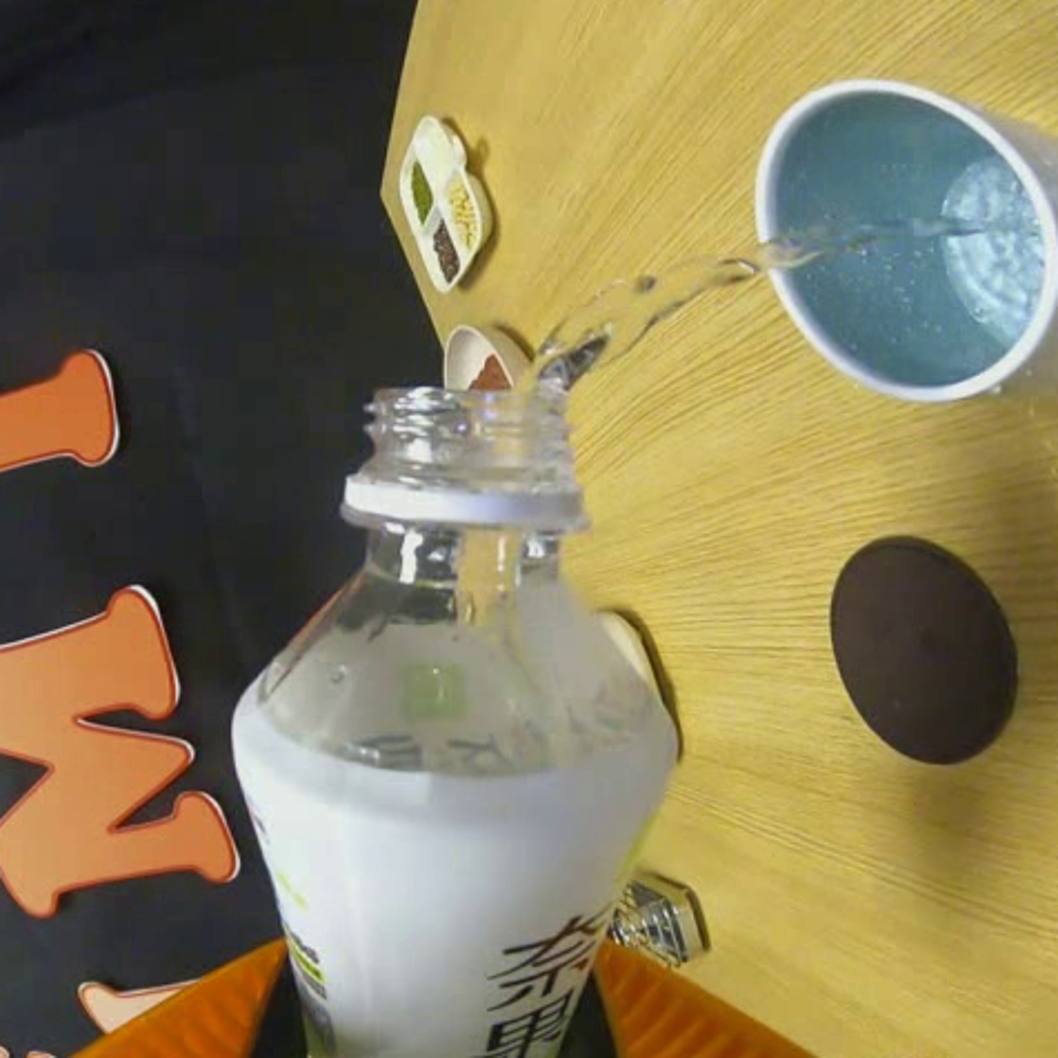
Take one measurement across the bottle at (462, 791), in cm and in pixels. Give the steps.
True size: about 5.6 cm
Edge pixels: (257, 834), (679, 746)
Size in pixels = sqrt((679 - 257)^2 + (834 - 746)^2) = 431 px
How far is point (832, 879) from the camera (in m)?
0.329
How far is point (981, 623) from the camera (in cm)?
20.8
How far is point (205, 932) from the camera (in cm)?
75.2
